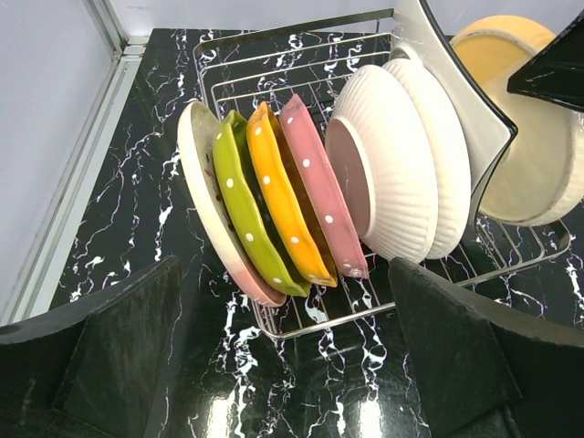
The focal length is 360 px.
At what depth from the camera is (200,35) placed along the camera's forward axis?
658mm

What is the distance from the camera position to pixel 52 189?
527 mm

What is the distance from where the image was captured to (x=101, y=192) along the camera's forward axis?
0.494m

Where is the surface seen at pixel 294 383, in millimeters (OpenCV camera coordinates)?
(1, 172, 377)

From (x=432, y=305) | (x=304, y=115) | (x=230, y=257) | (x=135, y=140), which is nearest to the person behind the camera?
(x=432, y=305)

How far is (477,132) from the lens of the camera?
0.261m

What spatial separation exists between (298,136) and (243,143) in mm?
51

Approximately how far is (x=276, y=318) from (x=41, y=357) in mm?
356

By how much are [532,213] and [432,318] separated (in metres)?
0.260

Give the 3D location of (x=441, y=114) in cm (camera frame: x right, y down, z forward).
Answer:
(11.3, -8.3, 27.0)

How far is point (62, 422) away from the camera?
0.073m

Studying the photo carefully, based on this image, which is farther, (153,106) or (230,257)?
(153,106)

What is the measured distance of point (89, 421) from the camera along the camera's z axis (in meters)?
0.081

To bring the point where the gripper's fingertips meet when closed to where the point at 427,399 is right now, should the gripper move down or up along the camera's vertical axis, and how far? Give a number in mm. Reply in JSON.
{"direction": "down", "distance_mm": 37}

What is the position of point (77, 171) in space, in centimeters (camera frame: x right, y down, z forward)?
(-32.1, -7.6, 52.3)

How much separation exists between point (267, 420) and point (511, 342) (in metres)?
0.350

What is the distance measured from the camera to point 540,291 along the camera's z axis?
42.1cm

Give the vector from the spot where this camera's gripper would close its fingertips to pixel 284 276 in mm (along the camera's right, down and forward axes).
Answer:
(-6, 26, 144)

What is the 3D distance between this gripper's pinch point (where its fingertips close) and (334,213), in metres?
0.138

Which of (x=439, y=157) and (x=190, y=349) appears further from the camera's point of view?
(x=190, y=349)

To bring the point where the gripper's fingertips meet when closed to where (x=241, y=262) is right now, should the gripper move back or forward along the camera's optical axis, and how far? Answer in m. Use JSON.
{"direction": "forward", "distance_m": 0.110}

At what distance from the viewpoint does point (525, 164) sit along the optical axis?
30.5 centimetres

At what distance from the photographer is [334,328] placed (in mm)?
405

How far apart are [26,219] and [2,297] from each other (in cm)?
11.4

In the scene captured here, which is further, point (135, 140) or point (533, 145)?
point (135, 140)

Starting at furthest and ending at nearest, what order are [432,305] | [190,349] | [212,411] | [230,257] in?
1. [190,349]
2. [212,411]
3. [230,257]
4. [432,305]

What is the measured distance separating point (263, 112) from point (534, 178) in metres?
0.239
